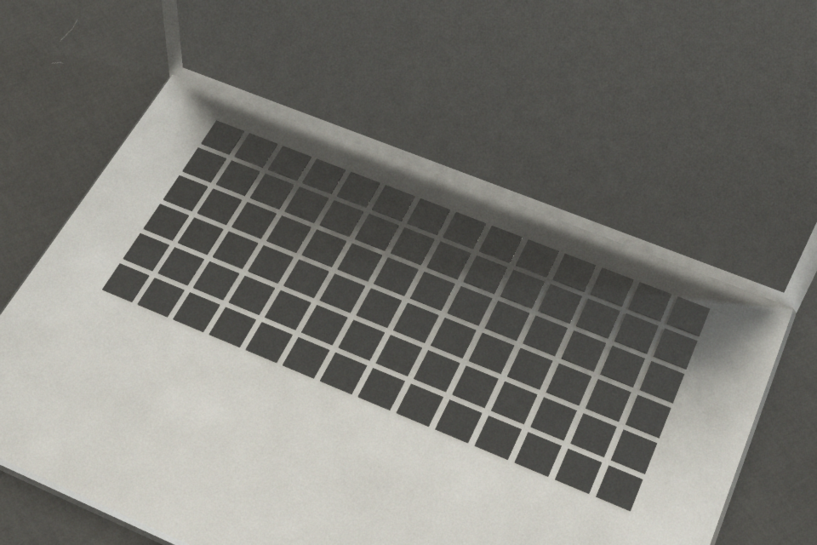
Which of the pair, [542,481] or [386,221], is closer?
[542,481]

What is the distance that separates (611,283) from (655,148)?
7.4 centimetres

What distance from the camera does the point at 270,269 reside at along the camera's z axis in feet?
2.131

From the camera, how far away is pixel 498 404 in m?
0.613

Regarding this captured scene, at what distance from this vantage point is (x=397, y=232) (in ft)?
2.176

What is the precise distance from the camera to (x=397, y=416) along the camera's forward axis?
0.611m

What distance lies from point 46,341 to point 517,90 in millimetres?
243

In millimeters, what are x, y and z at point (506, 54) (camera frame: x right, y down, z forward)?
(43, -96, 604)

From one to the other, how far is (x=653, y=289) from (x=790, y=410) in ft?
0.273

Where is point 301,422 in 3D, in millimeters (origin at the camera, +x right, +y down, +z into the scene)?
(-47, 67, 608)

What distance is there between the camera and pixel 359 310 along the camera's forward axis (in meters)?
0.638

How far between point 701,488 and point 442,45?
0.227 m

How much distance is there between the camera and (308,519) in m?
0.584

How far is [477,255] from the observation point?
657 millimetres

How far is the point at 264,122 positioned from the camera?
0.698 meters

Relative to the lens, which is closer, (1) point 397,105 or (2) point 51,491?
(2) point 51,491

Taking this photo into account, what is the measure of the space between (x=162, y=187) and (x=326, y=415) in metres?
0.150

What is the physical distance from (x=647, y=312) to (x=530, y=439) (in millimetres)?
88

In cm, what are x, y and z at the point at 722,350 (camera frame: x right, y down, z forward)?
(14.5, 3.6, 63.1)

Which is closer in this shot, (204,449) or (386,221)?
(204,449)

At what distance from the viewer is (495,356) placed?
2.056 ft
